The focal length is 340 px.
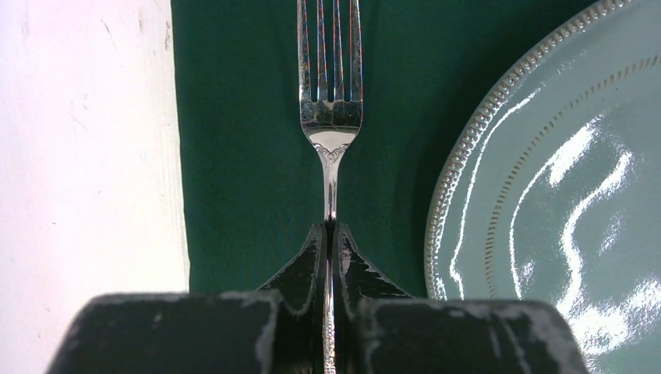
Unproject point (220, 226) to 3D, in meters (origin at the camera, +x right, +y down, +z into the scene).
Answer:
(-0.061, 0.020, 0.178)

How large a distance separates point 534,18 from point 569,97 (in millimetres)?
35

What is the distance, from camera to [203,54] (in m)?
0.159

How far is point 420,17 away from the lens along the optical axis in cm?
14.3

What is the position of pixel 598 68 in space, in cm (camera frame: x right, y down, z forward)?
(10.2, -4.7, 13.0)

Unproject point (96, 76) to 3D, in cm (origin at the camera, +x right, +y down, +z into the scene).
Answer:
(-12.5, -5.8, 17.4)

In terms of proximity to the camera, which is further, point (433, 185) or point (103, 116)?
point (103, 116)

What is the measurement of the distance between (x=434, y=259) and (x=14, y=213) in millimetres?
243

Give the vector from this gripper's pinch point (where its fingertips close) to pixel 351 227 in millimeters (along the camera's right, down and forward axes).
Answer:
(10, 1, 19)

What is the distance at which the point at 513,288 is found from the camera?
0.514 ft

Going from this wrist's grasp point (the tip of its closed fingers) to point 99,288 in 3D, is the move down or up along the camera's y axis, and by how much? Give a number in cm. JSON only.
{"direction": "down", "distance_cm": 4.3}

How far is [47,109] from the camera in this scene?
0.597 feet

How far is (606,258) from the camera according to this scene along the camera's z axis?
0.150 meters

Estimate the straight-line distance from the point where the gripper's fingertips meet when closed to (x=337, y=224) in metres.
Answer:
0.012

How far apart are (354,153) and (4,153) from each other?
0.202 meters

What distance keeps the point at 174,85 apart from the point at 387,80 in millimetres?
106

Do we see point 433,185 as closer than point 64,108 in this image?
Yes

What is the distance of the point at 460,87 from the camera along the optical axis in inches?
5.77

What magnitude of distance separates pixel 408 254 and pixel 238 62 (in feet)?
0.404

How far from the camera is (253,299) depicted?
0.033m

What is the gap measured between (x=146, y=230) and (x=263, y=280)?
74 mm

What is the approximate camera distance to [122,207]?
0.621 ft

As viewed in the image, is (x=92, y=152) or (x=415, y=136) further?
(x=92, y=152)

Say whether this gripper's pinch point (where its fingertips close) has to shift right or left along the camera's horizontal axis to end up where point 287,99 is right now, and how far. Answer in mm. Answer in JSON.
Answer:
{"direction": "left", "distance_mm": 21}

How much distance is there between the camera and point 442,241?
14.9cm
